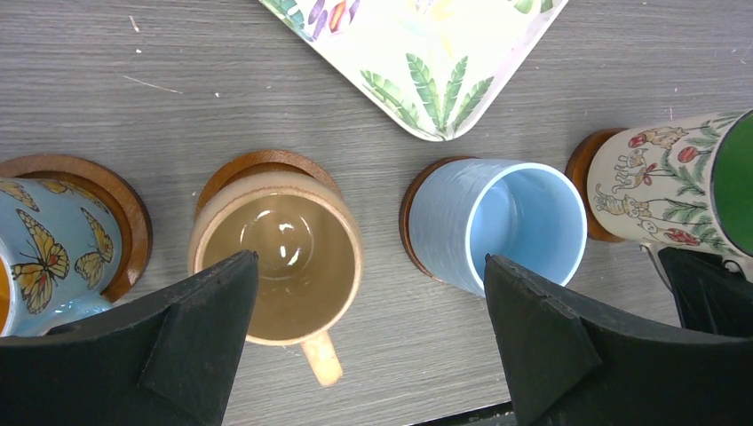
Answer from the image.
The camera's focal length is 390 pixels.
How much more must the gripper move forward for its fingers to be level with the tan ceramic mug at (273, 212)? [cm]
~9.8 cm
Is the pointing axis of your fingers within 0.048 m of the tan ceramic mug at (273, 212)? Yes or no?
No
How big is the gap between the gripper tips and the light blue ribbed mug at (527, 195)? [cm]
~18.8 cm
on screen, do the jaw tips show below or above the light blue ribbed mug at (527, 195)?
Below
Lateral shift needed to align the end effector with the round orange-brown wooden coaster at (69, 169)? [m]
Left by 0.195 m
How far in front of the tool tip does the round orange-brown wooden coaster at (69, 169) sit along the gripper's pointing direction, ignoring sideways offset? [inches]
~3.8 in
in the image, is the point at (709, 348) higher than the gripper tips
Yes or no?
No
